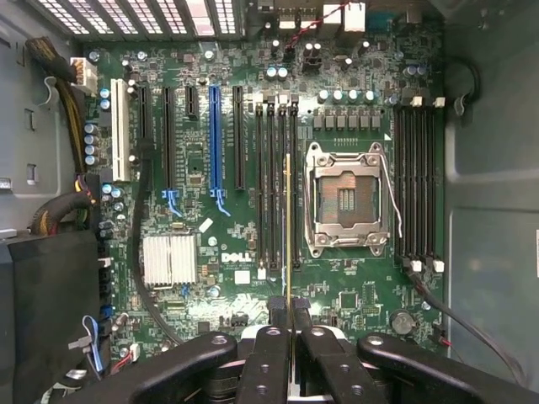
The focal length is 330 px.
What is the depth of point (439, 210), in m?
0.303
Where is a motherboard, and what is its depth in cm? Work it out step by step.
Pixel: (272, 139)
Opposite edges: (102, 195), (442, 184)
Size in the image = √((442 - 102)² + (195 - 184)²) = 340 px
True size ≈ 30.4 cm
Distance from the camera = focal length · true size / size in the image = 330 · 30.4 / 340 = 29.5 cm
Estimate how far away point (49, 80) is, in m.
0.243
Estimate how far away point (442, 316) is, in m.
0.309
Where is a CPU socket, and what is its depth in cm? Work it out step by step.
Pixel: (345, 185)
Opposite edges: (345, 153), (347, 247)
Size in the image = √((347 - 345)² + (247 - 153)²) = 94 px
True size ≈ 8.4 cm
Distance from the camera = focal length · true size / size in the image = 330 · 8.4 / 94 = 29.5 cm
